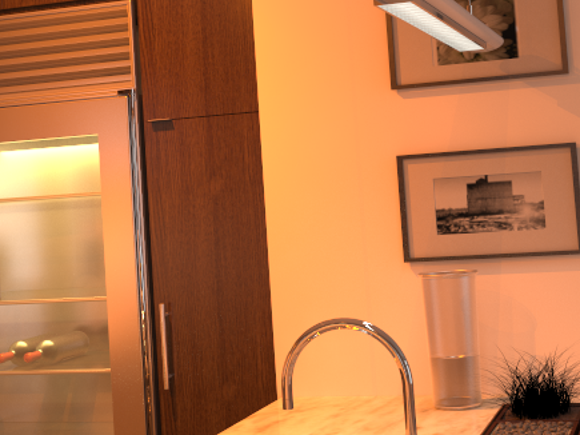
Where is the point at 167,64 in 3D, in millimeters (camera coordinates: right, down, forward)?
(-376, -467, 3596)

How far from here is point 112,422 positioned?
3.70 m

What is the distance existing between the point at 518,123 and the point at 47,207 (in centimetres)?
150

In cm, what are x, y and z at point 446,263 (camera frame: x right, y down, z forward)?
(43, 13, 332)

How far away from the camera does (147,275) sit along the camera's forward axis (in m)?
3.65

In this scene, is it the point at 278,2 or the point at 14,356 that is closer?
the point at 278,2

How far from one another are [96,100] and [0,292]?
696 millimetres

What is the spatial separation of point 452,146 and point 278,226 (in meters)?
0.56

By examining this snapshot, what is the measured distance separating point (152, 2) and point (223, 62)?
0.99 feet

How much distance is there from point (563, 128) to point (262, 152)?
0.87 m

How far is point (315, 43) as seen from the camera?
341cm

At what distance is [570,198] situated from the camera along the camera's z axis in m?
3.19

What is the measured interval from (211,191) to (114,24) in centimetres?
61

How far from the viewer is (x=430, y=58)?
3291mm

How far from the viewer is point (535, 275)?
324 centimetres

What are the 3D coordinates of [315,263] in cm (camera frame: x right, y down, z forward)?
(7, 13, 343)

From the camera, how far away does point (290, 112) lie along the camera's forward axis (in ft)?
11.3

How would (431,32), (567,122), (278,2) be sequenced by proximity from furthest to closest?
(278,2), (567,122), (431,32)

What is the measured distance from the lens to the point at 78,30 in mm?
3691

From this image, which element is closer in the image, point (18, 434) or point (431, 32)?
point (431, 32)

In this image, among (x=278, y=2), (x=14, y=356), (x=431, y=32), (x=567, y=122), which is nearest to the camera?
(x=431, y=32)

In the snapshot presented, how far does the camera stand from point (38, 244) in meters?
3.76

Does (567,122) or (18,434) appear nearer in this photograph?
(567,122)
